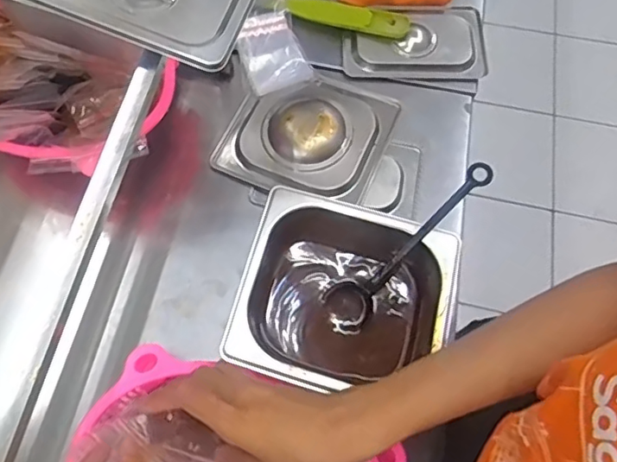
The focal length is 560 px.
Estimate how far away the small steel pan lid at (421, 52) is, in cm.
68.4
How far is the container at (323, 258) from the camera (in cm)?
50.7
